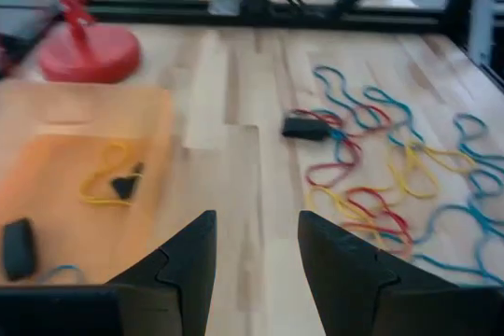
Q: If a printed copy of the photo were rotated by 180 degrees twice, where would the small black block at [18, 252] be, left or right?
[a] left [b] right
A: a
Q: To tap the small black block at [18, 252] on the edge farthest from the gripper, which edge should the gripper aim for, left or right as seen by the camera?
[a] right [b] left
A: b
